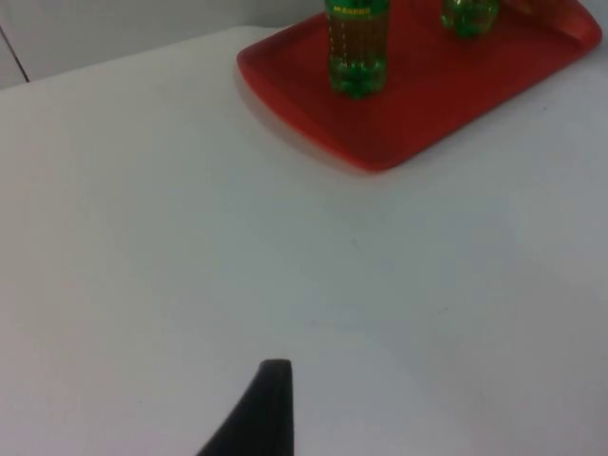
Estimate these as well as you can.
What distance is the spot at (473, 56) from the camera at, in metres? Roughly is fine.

Approximately 0.67 m.

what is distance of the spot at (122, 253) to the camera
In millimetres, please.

Its depth is about 517 mm.

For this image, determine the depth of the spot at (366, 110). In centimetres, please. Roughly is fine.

Its depth is about 62 cm.

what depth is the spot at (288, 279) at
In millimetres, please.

Roughly 485 mm from the viewpoint.

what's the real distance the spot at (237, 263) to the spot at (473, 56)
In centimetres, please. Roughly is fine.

Just about 38 cm.

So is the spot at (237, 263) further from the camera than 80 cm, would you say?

Nope

